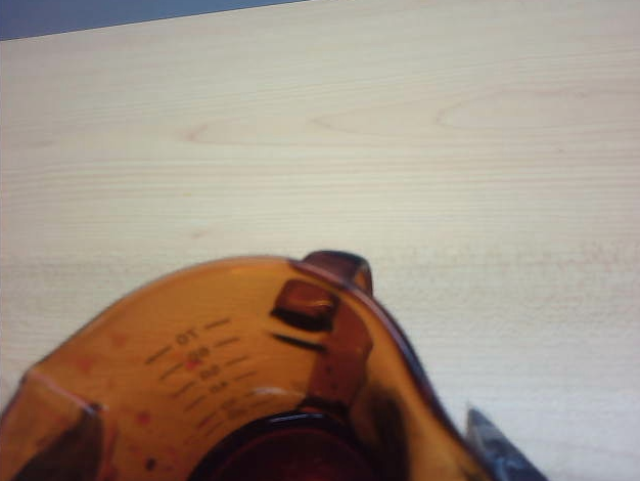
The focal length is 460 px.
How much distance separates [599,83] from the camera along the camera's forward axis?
222 millimetres

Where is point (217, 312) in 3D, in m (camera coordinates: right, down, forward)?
(-0.019, 0.014, 0.088)

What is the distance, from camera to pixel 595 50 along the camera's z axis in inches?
9.68

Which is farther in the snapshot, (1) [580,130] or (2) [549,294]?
(1) [580,130]

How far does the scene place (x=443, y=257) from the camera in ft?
0.523

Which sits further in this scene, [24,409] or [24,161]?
[24,161]

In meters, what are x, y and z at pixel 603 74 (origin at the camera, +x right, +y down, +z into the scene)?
(0.140, -0.082, 0.228)

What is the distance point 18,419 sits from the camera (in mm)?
74

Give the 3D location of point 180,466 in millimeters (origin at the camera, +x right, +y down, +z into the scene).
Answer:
(-29, 47, 97)

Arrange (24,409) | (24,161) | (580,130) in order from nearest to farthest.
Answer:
(24,409), (580,130), (24,161)

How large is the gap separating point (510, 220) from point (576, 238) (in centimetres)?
2.2

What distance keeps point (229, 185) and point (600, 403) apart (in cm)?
16.0

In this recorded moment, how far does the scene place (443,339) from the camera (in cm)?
13.7

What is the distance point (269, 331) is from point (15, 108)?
1.026 feet

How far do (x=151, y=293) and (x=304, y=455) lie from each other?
52 millimetres

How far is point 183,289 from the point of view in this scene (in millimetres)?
87

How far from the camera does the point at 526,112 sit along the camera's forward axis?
215 millimetres

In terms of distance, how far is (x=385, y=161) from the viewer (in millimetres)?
205

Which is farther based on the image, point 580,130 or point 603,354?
point 580,130

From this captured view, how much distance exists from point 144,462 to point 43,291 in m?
0.117

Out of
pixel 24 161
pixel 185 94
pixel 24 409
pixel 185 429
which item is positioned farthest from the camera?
pixel 185 94

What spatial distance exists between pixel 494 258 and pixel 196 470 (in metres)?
0.110

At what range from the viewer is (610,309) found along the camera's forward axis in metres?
0.135
